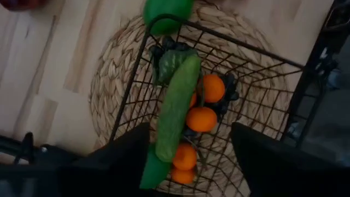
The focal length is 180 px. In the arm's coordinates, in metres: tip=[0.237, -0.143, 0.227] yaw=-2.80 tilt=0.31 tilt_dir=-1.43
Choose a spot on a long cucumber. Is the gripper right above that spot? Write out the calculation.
Long cucumber: pixel (176, 106)
Going straight down, the gripper lands at: (179, 111)
Gap right in the picture ≈ -0.003 m
Gap up in the picture ≈ 0.005 m
Picture right, in the arm's axes = (cos(yaw), sin(yaw)) = (cos(-2.80), sin(-2.80)) = (-0.942, -0.335)
Picture up, in the arm's axes = (-sin(yaw), cos(yaw)) = (0.335, -0.942)
Move = gap right · picture right + gap up · picture up = -0.003 · (-0.942, -0.335) + 0.005 · (0.335, -0.942) = (0.005, -0.004) m
New position = tip + move = (0.237, -0.143) + (0.005, -0.004) = (0.242, -0.147) m
Distance to move = √(0.005² + (-0.004)²) = 0.006 m
Lined up (within 0.02 m)? 0.006 < 0.02, so yes
